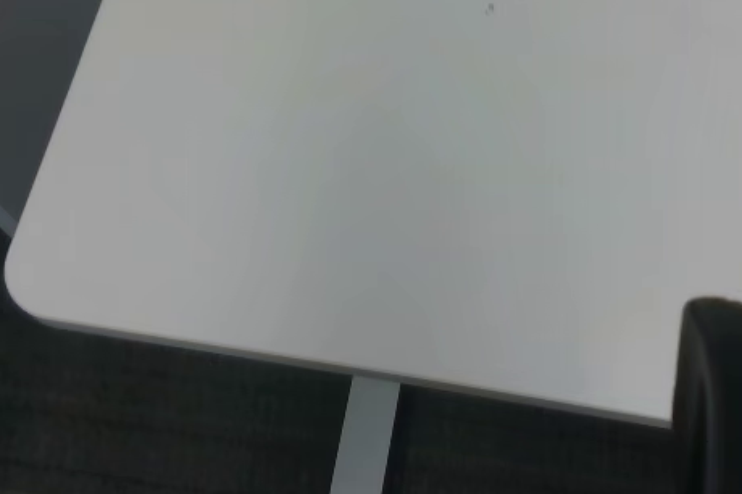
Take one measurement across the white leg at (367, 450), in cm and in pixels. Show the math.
Actual size: about 5.5 cm
Edges: (339, 446), (387, 454)
Size in pixels = sqrt((387 - 339)^2 + (454 - 446)^2) = 49 px
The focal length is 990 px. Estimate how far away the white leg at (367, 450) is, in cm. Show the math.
Distance from the camera = focal length * actual size / size in pixels = 990 * 5.5 / 49 = 111.1 cm
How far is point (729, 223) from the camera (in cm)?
50.4
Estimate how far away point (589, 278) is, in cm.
49.2
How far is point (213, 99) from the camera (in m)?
0.55
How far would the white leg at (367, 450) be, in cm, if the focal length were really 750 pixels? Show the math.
Distance from the camera = focal length * actual size / size in pixels = 750 * 5.5 / 49 = 84.2 cm
